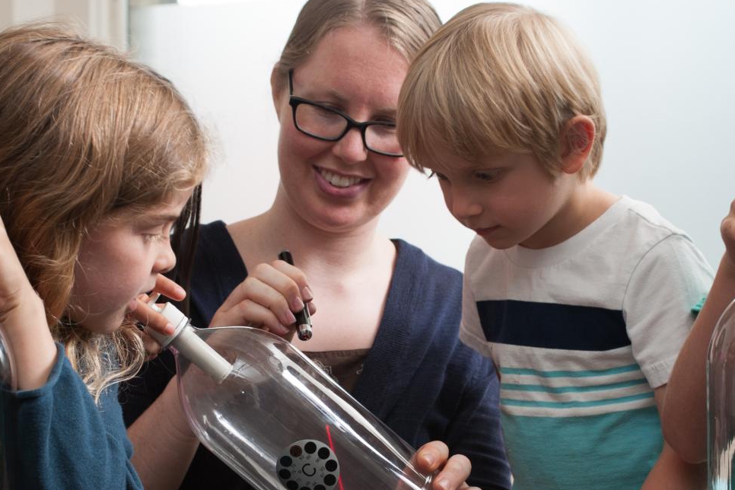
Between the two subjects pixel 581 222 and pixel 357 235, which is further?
pixel 357 235

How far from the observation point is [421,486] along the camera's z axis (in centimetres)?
118

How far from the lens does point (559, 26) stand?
1.36 m

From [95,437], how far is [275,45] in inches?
86.2

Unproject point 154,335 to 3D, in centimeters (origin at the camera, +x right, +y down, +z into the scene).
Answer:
(-24, 10, 138)

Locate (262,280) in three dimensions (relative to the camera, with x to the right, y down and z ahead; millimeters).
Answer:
(-114, 39, 1356)

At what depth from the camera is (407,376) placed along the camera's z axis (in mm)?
1653

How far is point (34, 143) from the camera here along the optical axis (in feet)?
3.69

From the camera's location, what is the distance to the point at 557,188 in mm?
1321

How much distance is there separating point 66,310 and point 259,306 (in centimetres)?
23

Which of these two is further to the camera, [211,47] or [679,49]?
[211,47]

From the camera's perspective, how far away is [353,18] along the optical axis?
1.61 m

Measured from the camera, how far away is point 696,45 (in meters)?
2.34

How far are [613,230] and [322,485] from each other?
446mm

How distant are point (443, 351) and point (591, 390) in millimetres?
397

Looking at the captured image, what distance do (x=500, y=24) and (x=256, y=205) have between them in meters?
1.91

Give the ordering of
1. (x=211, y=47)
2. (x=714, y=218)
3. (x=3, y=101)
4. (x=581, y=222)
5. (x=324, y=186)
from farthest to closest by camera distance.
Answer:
(x=211, y=47) → (x=714, y=218) → (x=324, y=186) → (x=581, y=222) → (x=3, y=101)

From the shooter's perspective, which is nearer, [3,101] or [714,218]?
[3,101]

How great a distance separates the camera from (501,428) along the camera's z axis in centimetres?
168

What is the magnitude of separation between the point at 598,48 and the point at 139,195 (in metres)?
1.53

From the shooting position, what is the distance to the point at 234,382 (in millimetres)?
1154

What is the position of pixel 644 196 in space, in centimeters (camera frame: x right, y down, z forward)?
(54, -9, 241)

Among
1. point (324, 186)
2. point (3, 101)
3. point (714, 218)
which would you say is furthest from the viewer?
point (714, 218)
